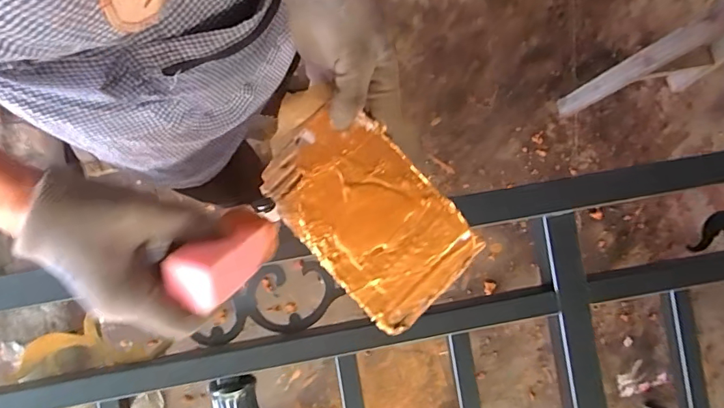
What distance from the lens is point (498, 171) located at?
1.355 metres

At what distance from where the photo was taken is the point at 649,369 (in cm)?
142.8

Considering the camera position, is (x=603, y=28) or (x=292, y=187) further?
(x=603, y=28)

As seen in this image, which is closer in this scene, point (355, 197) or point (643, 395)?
point (355, 197)

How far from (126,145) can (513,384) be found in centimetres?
126.2

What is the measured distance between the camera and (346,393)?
54.5 cm

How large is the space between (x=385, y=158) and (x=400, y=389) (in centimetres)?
111.4

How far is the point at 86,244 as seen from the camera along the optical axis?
257 millimetres

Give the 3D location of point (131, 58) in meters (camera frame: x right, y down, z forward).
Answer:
(-0.176, -0.111, 0.351)

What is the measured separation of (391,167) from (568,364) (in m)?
0.377

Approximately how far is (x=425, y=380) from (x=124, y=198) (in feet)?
4.071

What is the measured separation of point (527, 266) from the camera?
1.380m

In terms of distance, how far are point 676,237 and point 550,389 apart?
61.5 centimetres

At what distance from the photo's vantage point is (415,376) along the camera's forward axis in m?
1.337

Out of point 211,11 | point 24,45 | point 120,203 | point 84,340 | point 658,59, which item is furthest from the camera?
point 658,59

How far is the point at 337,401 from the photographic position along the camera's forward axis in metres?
1.318

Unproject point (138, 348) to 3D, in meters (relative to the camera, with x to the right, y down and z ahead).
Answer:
(-0.272, 0.176, 0.559)

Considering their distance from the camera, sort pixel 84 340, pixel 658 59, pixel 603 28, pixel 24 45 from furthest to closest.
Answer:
pixel 603 28 → pixel 658 59 → pixel 84 340 → pixel 24 45

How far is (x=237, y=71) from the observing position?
1.485ft

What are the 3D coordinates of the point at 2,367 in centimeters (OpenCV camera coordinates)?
(-102.2, 46.6, 130.6)

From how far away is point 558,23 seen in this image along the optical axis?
1.400 metres

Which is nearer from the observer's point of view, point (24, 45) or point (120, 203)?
point (24, 45)

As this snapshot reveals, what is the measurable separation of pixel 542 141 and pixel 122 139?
1.180 m
